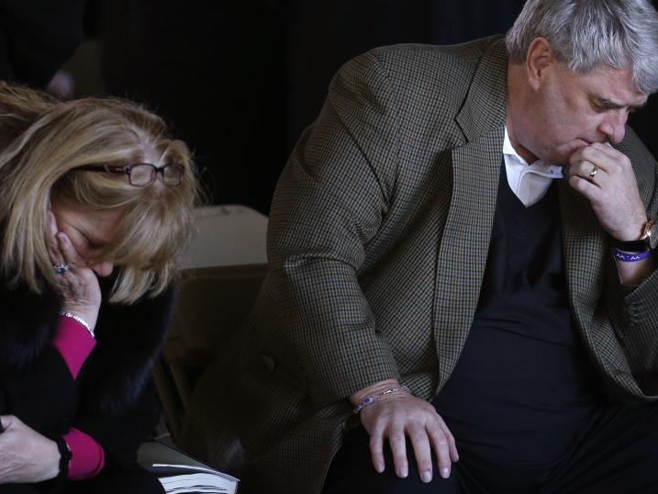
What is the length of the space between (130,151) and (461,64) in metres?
1.13

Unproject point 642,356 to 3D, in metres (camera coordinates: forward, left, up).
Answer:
(4.98, -0.67, -0.23)

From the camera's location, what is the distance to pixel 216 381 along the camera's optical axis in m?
5.21

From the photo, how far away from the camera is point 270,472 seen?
185 inches

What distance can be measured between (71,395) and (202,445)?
105 centimetres

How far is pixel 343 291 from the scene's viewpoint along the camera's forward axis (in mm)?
4427

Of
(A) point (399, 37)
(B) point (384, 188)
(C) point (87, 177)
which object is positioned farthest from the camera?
(A) point (399, 37)

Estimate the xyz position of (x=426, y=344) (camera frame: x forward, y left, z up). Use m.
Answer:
(4.56, -0.19, -0.19)

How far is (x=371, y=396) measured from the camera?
4.31m

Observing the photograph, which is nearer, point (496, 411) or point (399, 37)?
point (496, 411)

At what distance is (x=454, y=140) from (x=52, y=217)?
1.08 meters

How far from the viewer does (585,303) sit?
483 centimetres

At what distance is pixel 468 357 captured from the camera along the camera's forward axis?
467cm

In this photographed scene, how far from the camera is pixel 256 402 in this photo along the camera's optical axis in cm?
486

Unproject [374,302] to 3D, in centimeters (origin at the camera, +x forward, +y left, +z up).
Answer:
(459, -9, -11)

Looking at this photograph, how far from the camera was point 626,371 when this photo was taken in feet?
15.9

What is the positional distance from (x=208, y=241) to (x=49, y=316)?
2.20 m

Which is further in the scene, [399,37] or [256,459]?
[399,37]

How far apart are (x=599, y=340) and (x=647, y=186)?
0.37m

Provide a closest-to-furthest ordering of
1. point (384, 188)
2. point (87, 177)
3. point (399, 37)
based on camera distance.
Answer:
point (87, 177)
point (384, 188)
point (399, 37)

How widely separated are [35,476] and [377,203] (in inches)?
41.0

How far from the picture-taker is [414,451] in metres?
4.16

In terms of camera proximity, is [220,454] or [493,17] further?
[493,17]
